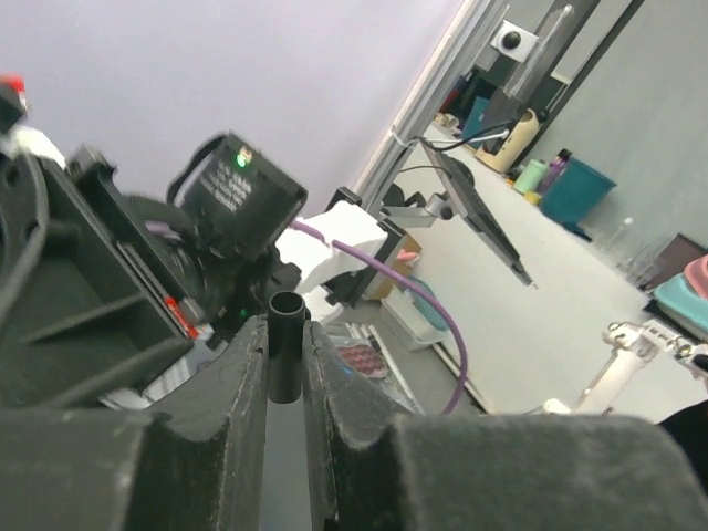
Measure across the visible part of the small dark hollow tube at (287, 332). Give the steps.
Physical size ≈ 3.2 cm
Endpoints: (287, 292), (287, 403)
Apparent size = 403 − 292 = 111 px
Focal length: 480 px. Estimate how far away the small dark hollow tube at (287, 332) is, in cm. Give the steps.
Depth = focal length × physical size ÷ apparent size = 480 × 3.2 ÷ 111 = 13.8 cm
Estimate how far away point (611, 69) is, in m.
2.356
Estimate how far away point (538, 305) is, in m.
2.248
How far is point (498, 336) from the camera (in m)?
2.402
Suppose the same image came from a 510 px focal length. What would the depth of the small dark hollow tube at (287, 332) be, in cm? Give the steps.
Depth = focal length × physical size ÷ apparent size = 510 × 3.2 ÷ 111 = 14.7 cm
